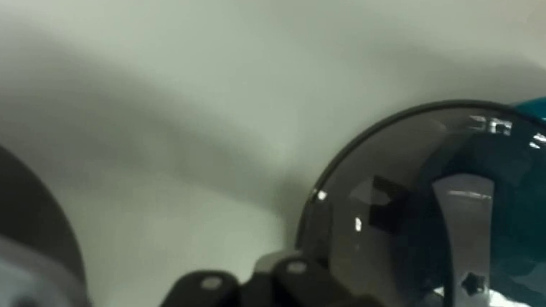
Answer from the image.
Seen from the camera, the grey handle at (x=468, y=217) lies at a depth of 0.158 m.
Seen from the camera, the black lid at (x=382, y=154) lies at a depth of 0.173 m.
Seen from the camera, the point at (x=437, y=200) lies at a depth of 0.163 m.
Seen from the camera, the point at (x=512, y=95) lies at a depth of 0.196 m.
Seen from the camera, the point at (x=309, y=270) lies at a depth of 0.120 m.
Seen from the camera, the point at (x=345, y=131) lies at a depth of 0.187 m.
